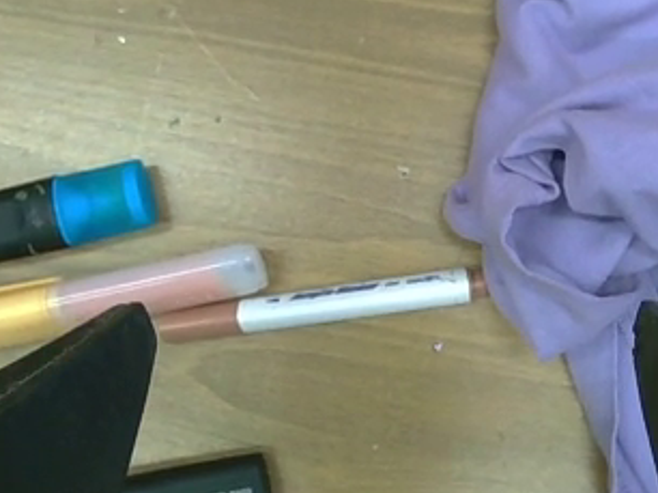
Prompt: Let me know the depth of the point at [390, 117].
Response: 32.3 centimeters

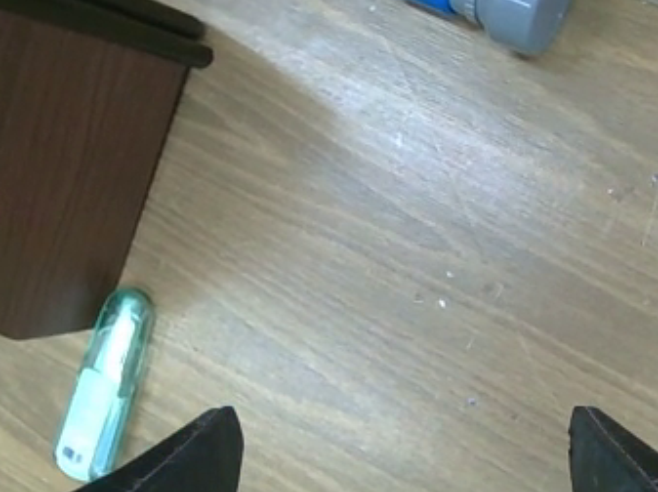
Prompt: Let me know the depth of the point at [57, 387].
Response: 36.0 centimeters

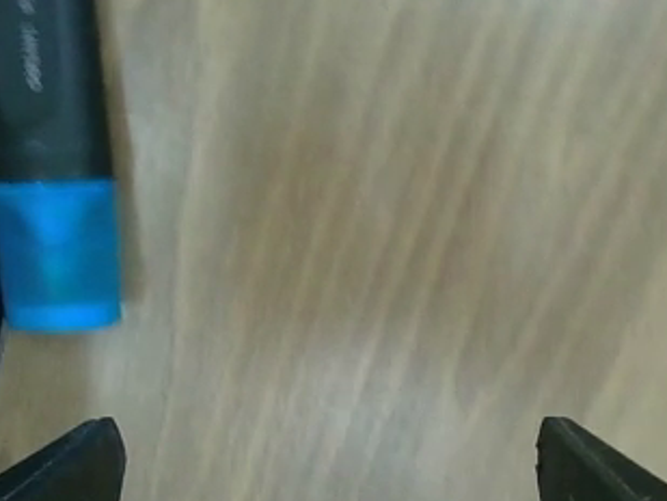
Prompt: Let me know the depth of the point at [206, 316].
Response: 20.6 centimeters

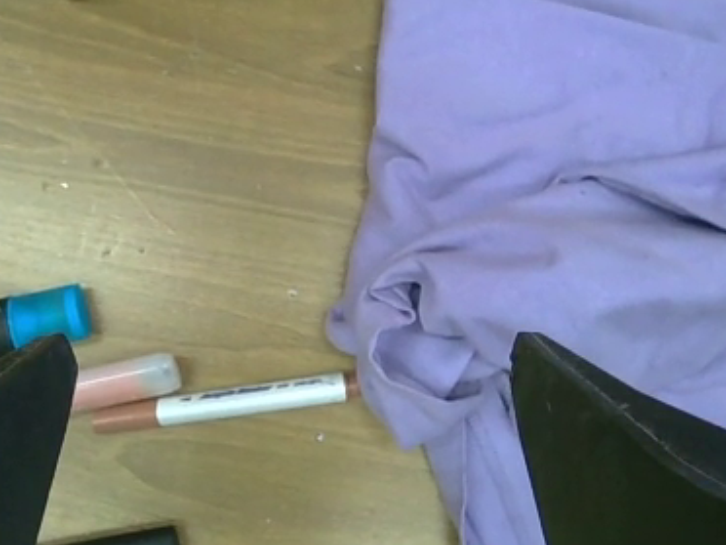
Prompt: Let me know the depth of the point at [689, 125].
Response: 36.2 centimeters

